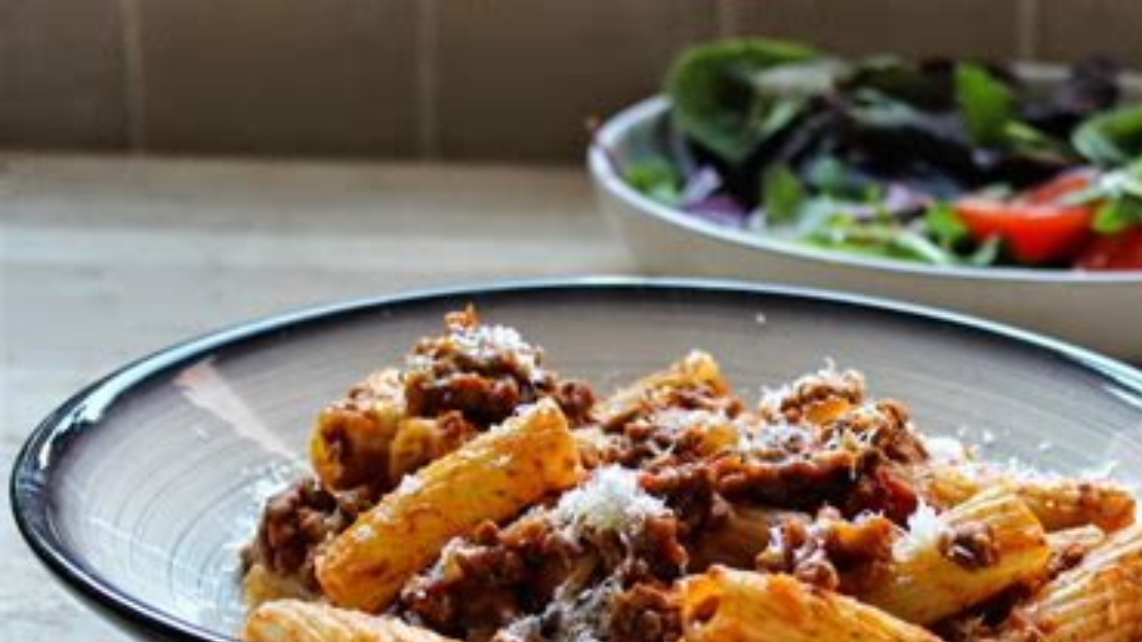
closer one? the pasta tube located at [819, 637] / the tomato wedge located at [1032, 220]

pasta tube

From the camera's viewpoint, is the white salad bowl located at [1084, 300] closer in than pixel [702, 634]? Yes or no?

no

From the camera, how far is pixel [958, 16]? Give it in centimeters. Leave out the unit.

106.6

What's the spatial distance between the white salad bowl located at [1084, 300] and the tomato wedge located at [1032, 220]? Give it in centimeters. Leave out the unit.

9.0

